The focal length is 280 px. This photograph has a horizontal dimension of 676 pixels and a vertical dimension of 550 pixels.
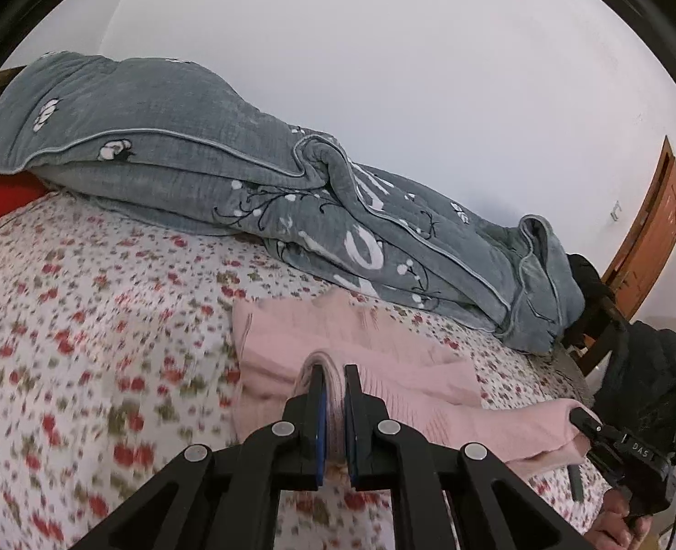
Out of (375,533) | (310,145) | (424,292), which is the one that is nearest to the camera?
(375,533)

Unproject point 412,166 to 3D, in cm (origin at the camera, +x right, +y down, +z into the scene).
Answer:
(22.3, -33.2, 78.9)

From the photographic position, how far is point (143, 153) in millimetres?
356

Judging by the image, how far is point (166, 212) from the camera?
459 millimetres

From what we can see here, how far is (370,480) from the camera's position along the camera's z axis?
0.063 metres

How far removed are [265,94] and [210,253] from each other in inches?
19.04

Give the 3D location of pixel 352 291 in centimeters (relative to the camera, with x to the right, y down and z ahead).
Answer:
(2.9, 3.3, 55.4)

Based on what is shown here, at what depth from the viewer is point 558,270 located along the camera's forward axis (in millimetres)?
630

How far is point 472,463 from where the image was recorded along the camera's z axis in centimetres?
5.8

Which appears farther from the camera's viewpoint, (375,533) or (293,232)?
(293,232)

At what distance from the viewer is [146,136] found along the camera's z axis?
13.62 inches

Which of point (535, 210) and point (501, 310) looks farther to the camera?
point (535, 210)

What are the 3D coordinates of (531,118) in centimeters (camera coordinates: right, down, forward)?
(67.1, -56.7, 69.4)

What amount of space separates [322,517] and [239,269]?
1.301 feet

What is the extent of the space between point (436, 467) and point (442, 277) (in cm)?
56.0

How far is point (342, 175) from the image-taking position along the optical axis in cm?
52.1

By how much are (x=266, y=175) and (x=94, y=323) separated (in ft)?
1.212

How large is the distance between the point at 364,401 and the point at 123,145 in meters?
0.516

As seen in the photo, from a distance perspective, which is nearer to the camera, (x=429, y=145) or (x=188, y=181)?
(x=188, y=181)

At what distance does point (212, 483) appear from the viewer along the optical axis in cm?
5.5

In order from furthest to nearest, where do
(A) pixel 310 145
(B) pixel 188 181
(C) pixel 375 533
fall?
1. (A) pixel 310 145
2. (B) pixel 188 181
3. (C) pixel 375 533

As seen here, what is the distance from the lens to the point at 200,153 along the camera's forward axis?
40.3 cm

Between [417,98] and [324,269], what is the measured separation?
0.583 meters
